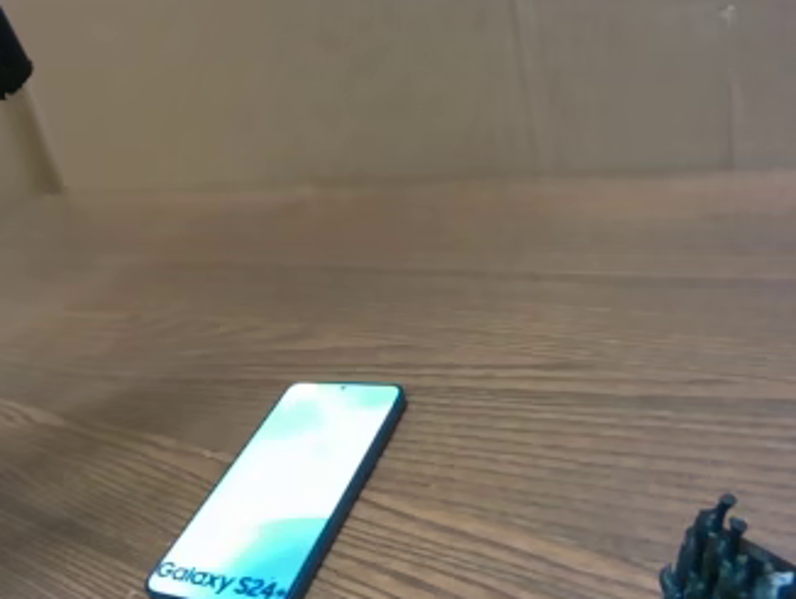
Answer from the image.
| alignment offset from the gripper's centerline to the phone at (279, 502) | 1cm to the left, 19cm down. |
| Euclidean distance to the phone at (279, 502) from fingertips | 30cm. |
